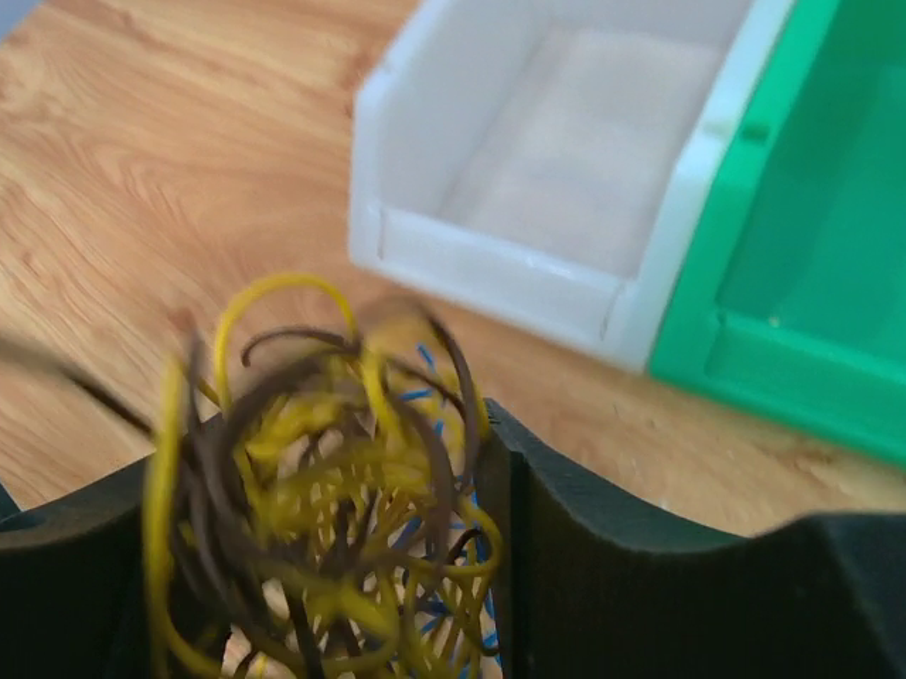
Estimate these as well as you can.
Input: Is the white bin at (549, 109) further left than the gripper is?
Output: no
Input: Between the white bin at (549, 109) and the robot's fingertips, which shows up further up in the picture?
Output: In the picture, the white bin at (549, 109) appears further up.
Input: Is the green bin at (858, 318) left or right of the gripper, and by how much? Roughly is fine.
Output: Roughly 17 cm right.
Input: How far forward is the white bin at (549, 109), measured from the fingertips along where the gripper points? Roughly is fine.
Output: Approx. 18 cm.
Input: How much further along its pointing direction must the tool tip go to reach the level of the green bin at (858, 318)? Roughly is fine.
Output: 6 cm ahead.
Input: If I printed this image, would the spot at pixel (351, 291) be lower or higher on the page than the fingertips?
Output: In the image, the spot at pixel (351, 291) appears higher than the fingertips.
